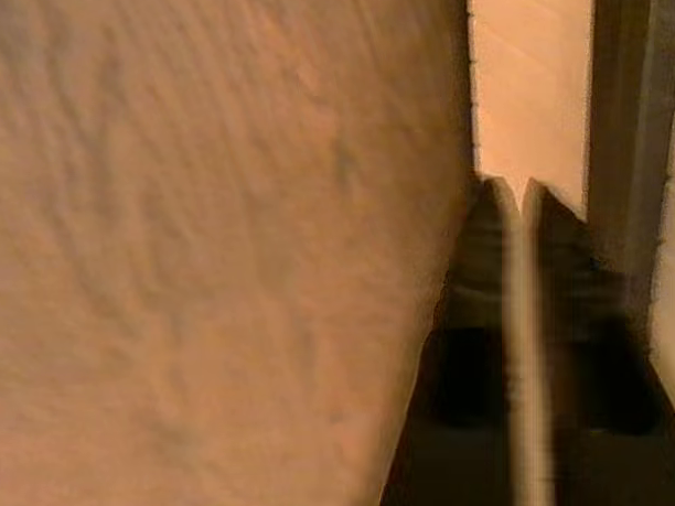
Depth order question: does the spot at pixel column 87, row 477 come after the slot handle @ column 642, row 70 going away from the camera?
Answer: yes
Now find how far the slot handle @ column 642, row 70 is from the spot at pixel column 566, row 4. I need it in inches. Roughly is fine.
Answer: 3 in
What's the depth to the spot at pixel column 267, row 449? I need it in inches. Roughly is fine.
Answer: 25 in
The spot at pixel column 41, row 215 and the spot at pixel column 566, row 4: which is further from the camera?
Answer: the spot at pixel column 41, row 215
